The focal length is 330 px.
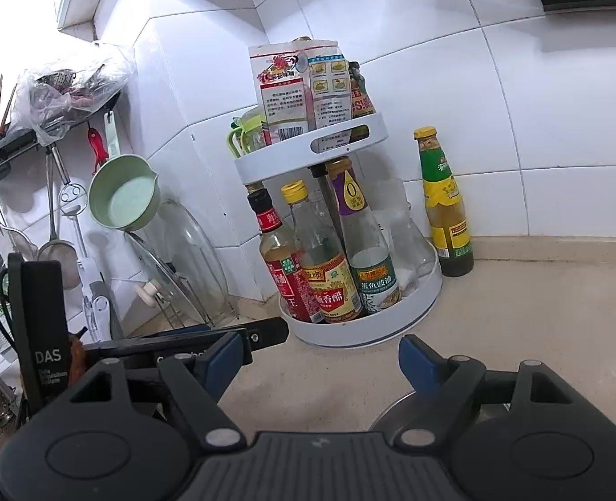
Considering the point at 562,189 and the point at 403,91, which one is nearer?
the point at 562,189

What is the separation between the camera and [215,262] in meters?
0.649

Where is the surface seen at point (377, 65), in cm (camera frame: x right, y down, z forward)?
(12.5, -34.1, 53.4)

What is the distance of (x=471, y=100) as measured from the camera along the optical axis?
461 millimetres

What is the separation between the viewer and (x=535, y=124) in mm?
407

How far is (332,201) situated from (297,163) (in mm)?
79

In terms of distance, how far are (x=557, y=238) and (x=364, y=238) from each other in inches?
13.98

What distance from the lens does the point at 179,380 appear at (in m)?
0.076

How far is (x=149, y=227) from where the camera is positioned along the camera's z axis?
2.243 feet

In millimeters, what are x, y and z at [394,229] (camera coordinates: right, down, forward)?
(136, -34, 512)

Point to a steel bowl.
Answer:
[399,410]

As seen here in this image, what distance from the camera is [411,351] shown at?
4.41 inches

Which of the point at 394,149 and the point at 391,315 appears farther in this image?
the point at 394,149

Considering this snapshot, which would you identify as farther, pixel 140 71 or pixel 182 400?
pixel 140 71

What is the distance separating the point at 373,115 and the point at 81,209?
62.7 cm

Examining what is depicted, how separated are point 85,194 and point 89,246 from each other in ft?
0.422

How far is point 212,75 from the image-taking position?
56.3cm

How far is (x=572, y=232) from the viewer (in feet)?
1.437
